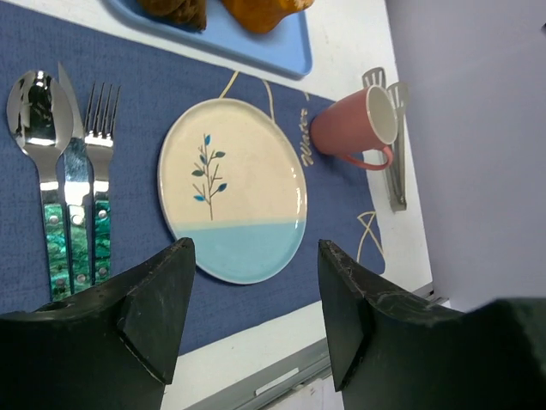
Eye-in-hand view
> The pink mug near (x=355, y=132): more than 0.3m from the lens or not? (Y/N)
Y
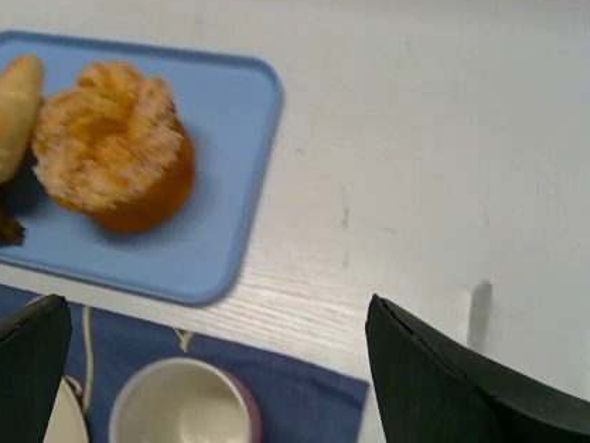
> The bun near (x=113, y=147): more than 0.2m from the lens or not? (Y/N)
Y
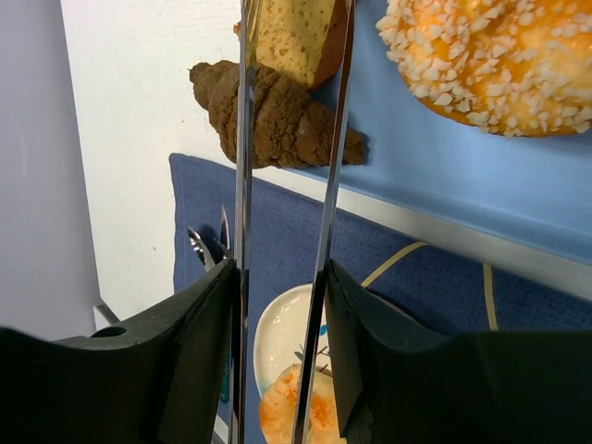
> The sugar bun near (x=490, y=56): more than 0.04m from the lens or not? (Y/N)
Y
